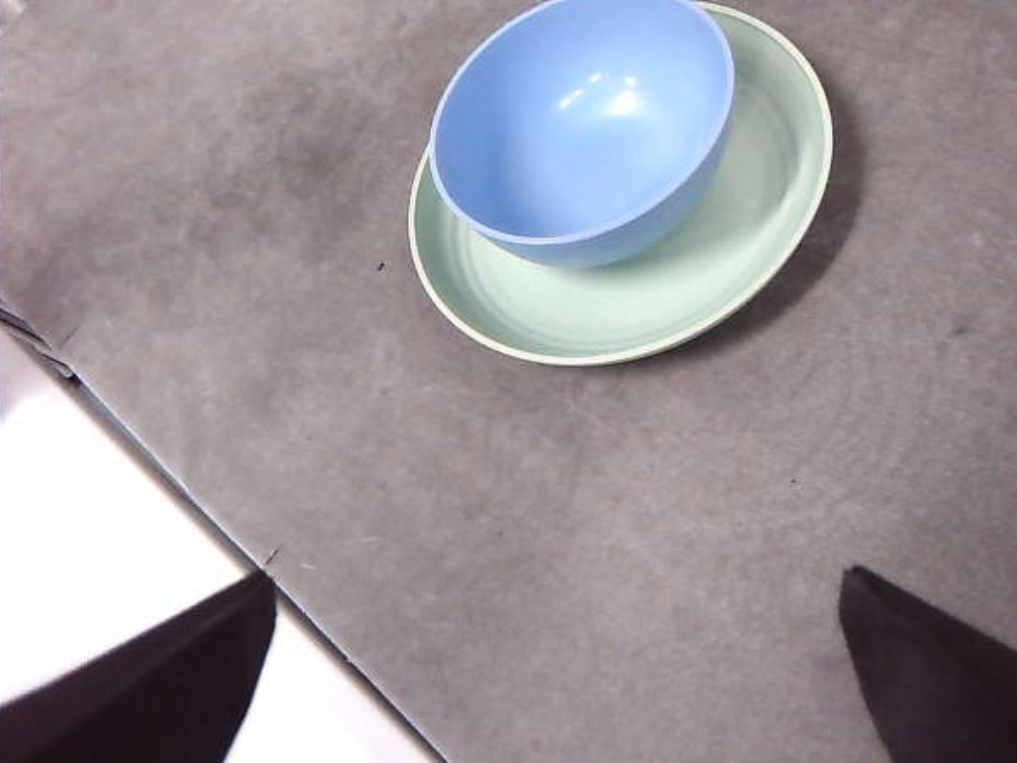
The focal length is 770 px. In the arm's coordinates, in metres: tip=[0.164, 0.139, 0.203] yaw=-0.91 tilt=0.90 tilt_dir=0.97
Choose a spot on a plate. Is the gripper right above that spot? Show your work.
Plate: pixel (682, 291)
Where the gripper would land: (735, 711)
Gap right in the image ≈ -0.004 m
Gap up in the image ≈ 0.173 m
Image right, in the arm's axes = (cos(yaw), sin(yaw)) = (cos(-0.91), sin(-0.91)) = (0.614, -0.790)
Image up, in the arm's axes = (-sin(yaw), cos(yaw)) = (0.790, 0.614)
Move = gap right × image right + gap up × image up = -0.004 × (0.614, -0.790) + 0.173 × (0.790, 0.614) = (0.134, 0.109) m
Goal = tip + move = (0.164, 0.139) + (0.134, 0.109) = (0.298, 0.248) m
Length of the move = √(0.134² + 0.109²) = 0.173 m
Lined up (within 0.02 m)? 0.173 ≥ 0.02, so no
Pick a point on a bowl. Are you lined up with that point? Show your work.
Bowl: pixel (583, 130)
Where the gripper would land: (735, 711)
Gap right in the image ≈ -0.043 m
Gap up in the image ≈ 0.267 m
Image right, in the arm's axes = (cos(yaw), sin(yaw)) = (cos(-0.91), sin(-0.91)) = (0.614, -0.790)
Image up, in the arm's axes = (-sin(yaw), cos(yaw)) = (0.790, 0.614)
Move = gap right × image right + gap up × image up = -0.043 × (0.614, -0.790) + 0.267 × (0.790, 0.614) = (0.185, 0.198) m
Goal = tip + move = (0.164, 0.139) + (0.185, 0.198) = (0.349, 0.337) m
Length of the move = √(0.185² + 0.198²) = 0.271 m
Lined up (within 0.02 m)? 0.271 ≥ 0.02, so no
